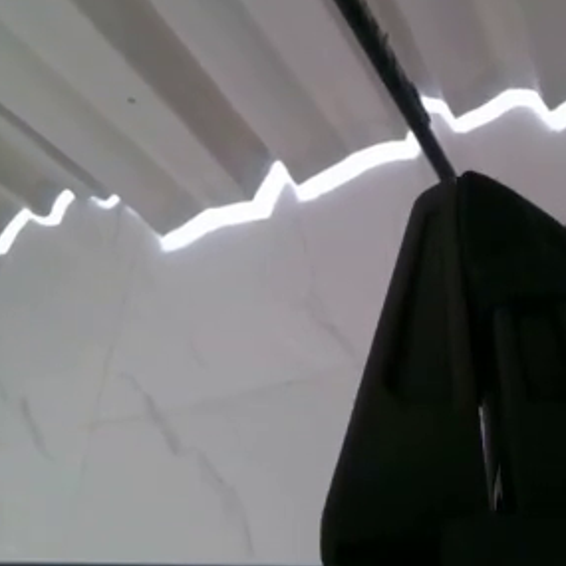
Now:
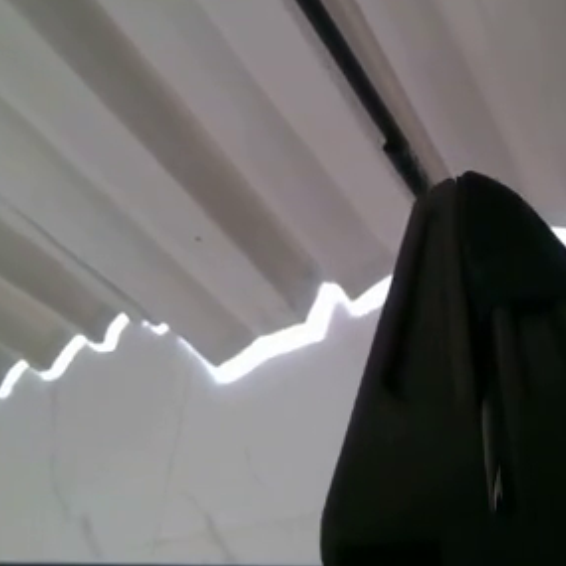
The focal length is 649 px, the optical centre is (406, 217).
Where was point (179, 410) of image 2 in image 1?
[124, 287]
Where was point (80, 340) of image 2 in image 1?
[25, 215]
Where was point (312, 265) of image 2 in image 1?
[259, 142]
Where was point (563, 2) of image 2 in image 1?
out of view
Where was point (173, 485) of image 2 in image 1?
[116, 360]
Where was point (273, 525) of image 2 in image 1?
[214, 404]
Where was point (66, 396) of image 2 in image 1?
[10, 270]
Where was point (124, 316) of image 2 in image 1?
[69, 192]
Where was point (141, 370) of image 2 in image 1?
[87, 247]
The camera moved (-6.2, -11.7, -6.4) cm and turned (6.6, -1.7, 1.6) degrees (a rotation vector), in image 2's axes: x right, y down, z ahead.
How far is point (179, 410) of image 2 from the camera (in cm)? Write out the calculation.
In image 1: (124, 287)
Lens distortion: small
With the camera's turn undone = (124, 287) rotated by (-6.6, 1.7, -1.6) degrees = (144, 370)
Disparity in y = 370 - 410 = -40 px
Pixels from centre = 370 - 217 = 153 px
Depth = (focal length * move down - pixels from centre * move ahead) / disparity = (649 * (-11.7) - 153 * (-6.4)) / (-40) = (-7593.3 - (-979.2)) / (-40) = -6614.1 / (-40) = 165.4 cm
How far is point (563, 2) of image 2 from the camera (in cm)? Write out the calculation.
In image 1: out of view, so can't triangulate
Depth ~ 105.1 cm
